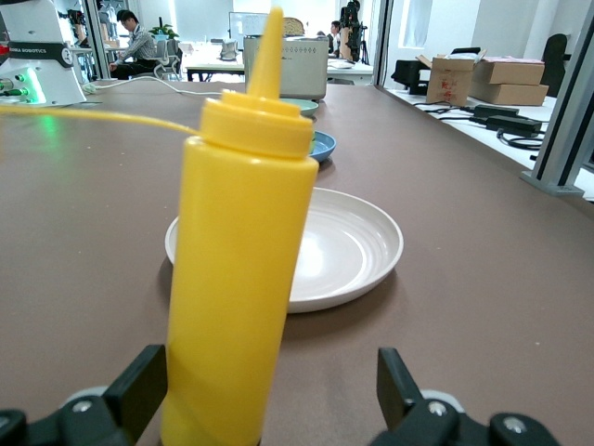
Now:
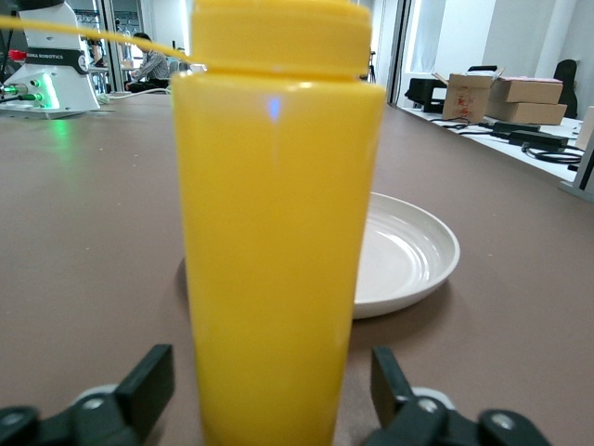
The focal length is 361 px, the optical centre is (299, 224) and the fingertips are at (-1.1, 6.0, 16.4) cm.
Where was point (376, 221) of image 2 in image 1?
[339, 218]
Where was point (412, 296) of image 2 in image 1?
[359, 290]
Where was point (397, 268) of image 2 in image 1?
[351, 264]
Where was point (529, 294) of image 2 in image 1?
[465, 284]
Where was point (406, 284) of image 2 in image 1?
[355, 279]
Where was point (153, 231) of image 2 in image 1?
[139, 233]
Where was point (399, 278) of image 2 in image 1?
[351, 273]
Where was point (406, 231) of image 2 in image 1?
[364, 228]
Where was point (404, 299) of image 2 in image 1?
[352, 293]
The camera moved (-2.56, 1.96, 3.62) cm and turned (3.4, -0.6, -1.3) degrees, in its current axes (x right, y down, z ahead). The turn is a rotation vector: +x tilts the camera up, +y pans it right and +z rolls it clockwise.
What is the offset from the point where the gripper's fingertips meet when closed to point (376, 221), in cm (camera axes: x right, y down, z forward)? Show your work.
In image 1: (339, 218)
Lens distortion: small
Without the rotation = (339, 218) rotated by (-3.4, 0.6, 1.3) degrees = (343, 240)
Parallax in x = 343 - 376 = -33 px
Pixels from centre = 343 - 299 = 44 px
Depth = (focal length · move right - pixels from centre · move ahead) / parallax = (361 · (-2.56) - 44 · 3.62) / (-33) = (-924.16 - 159.28) / (-33) = -1083.44 / (-33) = 32.8 cm
Right of the camera = (x - centre x) · depth / focal length = (376 - 299) · 32.8 / 361 = 7.0 cm
Down from the camera = (y - centre y) · depth / focal length = (221 - 224) · 32.8 / 361 = -0.3 cm
From the fingertips = (right, down, depth) - fingertips = (7.0, -0.3, 32.8) - (-1.1, 6.0, 16.4) = (8.1, -6.3, 16.4) cm
Between the fingers? no
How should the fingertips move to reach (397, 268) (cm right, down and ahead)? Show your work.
In image 1: (351, 264)
Lens distortion: small
Without the rotation = (351, 264) rotated by (-3.4, 0.6, 1.3) degrees = (354, 287)
Parallax in x = 354 - 397 = -43 px
Pixels from centre = 354 - 299 = 55 px
Depth = (focal length · move right - pixels from centre · move ahead) / parallax = (361 · (-2.56) - 55 · 3.62) / (-43) = (-924.16 - 199.1) / (-43) = -1123.26 / (-43) = 26.1 cm
Right of the camera = (x - centre x) · depth / focal length = (397 - 299) · 26.1 / 361 = 7.1 cm
Down from the camera = (y - centre y) · depth / focal length = (268 - 224) · 26.1 / 361 = 3.2 cm
From the fingertips = (right, down, depth) - fingertips = (7.1, 3.2, 26.1) - (-1.1, 6.0, 16.4) = (8.2, -2.8, 9.7) cm
Between the fingers? no
